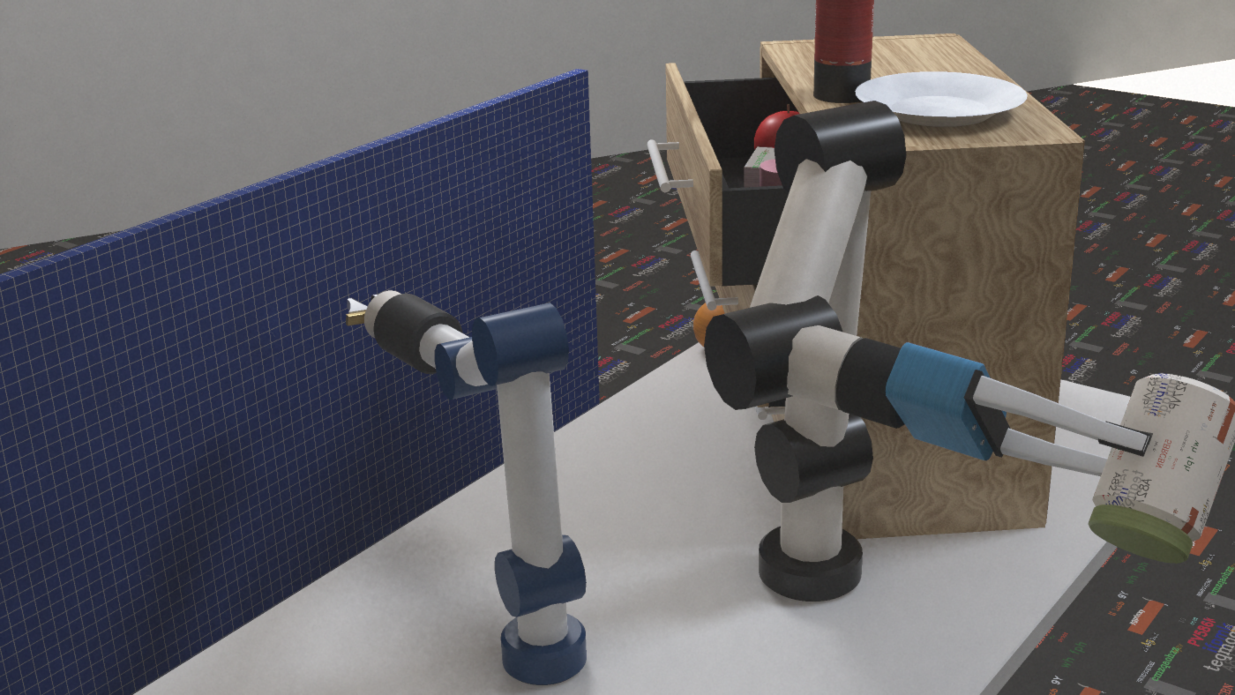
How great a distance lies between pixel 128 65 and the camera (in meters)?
4.84

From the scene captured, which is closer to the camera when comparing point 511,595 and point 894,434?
point 511,595

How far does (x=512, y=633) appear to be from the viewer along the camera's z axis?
1.46 m

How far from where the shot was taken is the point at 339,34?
16.624 ft

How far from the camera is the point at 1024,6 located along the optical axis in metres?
6.09

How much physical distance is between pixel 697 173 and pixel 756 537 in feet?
1.29

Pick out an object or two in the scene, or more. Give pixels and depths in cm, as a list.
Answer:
- jar [1170, 470]: 108.3 cm

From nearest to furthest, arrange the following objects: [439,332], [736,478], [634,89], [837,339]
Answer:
1. [837,339]
2. [439,332]
3. [736,478]
4. [634,89]

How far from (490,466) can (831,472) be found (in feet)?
2.97

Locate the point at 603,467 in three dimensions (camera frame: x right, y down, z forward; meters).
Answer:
(-0.016, 0.140, 1.818)

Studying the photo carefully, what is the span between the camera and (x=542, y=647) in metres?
1.44

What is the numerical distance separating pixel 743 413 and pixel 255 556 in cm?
63.7

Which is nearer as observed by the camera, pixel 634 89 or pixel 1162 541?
pixel 1162 541

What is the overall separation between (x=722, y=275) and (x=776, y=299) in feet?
0.93

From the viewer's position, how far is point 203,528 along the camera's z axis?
6.180 ft

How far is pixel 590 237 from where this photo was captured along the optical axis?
2.40 meters

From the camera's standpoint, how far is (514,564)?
140.4 centimetres

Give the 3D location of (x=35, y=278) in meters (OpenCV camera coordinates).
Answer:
(-0.600, -0.071, 1.615)
